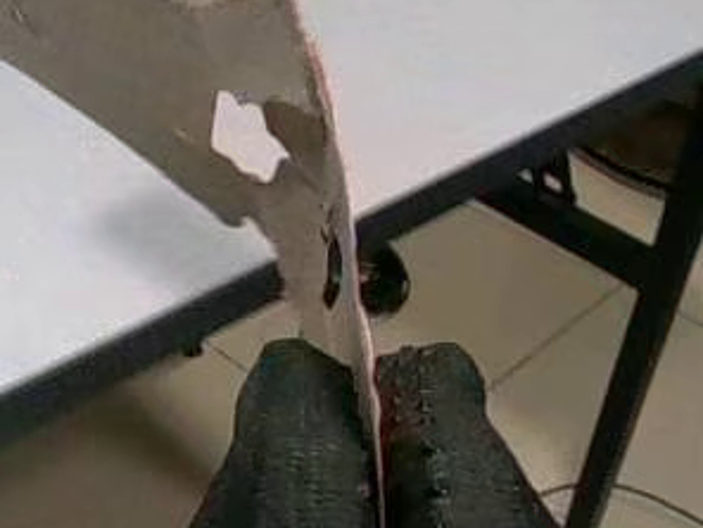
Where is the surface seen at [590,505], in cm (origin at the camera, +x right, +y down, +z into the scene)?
(20.0, 20.3, 81.1)

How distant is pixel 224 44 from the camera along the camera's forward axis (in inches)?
4.04

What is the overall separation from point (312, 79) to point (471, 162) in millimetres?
224

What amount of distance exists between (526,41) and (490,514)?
345mm

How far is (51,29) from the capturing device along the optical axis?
12.0 cm

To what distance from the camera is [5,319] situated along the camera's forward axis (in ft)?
0.779

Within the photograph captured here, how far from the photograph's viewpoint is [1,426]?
0.730 feet

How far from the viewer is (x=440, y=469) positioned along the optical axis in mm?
73

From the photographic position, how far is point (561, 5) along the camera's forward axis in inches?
16.72

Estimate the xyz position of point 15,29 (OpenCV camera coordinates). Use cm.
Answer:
(-4.4, -3.1, 12.6)

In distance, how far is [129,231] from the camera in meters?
0.272

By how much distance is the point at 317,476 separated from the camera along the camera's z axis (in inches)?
2.77

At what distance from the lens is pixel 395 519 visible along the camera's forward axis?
72mm

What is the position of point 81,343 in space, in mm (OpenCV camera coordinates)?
(-66, 20, 233)
